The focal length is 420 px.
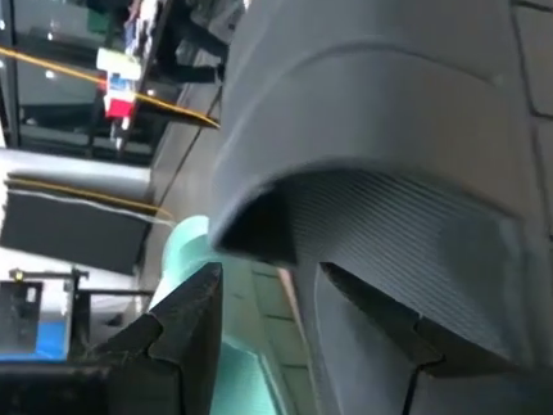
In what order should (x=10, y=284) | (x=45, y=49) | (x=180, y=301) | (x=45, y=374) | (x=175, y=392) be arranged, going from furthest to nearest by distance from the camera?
(x=45, y=49) > (x=10, y=284) > (x=180, y=301) > (x=175, y=392) > (x=45, y=374)

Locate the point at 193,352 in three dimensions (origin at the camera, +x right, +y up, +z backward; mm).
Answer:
(-14, -24, -66)

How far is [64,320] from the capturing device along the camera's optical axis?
2942mm

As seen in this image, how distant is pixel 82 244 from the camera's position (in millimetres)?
4643

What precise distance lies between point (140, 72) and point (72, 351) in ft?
6.716

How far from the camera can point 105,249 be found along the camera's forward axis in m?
4.734

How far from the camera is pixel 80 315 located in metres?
3.028

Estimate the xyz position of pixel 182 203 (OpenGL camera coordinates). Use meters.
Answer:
(-0.913, 0.036, -3.955)

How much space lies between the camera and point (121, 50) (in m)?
2.330

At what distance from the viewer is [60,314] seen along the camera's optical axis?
3.032 meters

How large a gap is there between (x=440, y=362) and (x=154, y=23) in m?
2.141

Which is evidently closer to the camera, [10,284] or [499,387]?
[499,387]

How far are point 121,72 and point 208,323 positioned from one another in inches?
96.92

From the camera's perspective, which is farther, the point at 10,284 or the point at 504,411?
the point at 10,284

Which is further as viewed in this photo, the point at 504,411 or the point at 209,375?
the point at 209,375

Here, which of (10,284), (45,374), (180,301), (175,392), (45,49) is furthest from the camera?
(45,49)

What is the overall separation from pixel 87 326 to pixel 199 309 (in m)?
3.420

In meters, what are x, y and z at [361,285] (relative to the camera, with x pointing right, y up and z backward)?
(0.018, -0.017, -0.091)

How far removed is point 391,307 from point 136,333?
1.81 inches

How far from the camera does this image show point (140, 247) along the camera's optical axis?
4869 millimetres

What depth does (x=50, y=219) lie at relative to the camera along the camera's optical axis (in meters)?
4.444

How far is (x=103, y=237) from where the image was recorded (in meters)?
4.678
